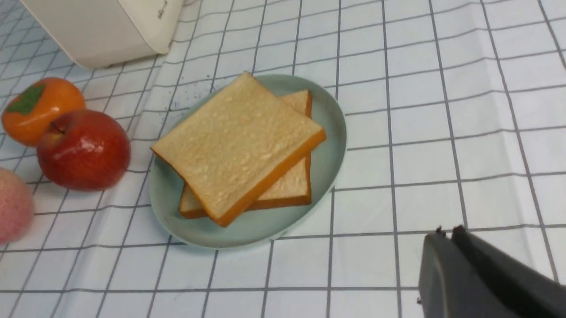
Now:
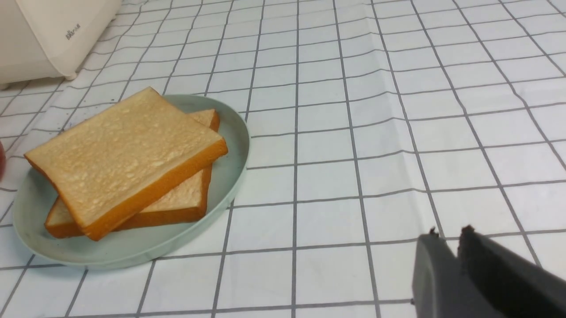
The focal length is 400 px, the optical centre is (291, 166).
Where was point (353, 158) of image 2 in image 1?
[449, 137]
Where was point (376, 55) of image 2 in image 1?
[471, 10]
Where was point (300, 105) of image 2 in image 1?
[390, 75]
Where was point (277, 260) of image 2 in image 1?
[380, 244]
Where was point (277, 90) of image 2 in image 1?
[365, 58]
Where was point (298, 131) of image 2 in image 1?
[390, 107]
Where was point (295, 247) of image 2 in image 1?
[396, 232]
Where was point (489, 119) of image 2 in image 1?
out of view
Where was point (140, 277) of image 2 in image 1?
[263, 255]
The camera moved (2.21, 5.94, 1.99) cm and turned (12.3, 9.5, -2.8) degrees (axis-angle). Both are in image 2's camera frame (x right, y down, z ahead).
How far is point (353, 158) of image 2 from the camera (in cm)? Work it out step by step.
Match in image 1: (449, 137)
Lens distortion: small
With the camera's turn undone = (449, 137) rotated by (-12.3, -9.5, 2.8) degrees = (376, 229)
Parallax in y = 229 − 158 = 71 px
Pixels from centre = 229 − 166 = 63 px
Depth = (focal length × move down − pixels from centre × move ahead) ÷ parallax = (400 × 5.94 − 63 × 1.99) ÷ 71 = (2376 − 125.37) ÷ 71 = 2250.63 ÷ 71 = 31.7 cm
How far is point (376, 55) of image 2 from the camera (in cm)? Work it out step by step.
Match in image 1: (471, 10)
Lens distortion: small
With the camera's turn undone = (471, 10) rotated by (-12.3, -9.5, 2.8) degrees = (393, 115)
Parallax in y = 115 − 55 = 60 px
Pixels from centre = 115 − 166 = -51 px
Depth = (focal length × move down − pixels from centre × move ahead) ÷ parallax = (400 × 5.94 − (-51) × 1.99) ÷ 60 = (2376 − (-101.49)) ÷ 60 = 2477.49 ÷ 60 = 41.3 cm
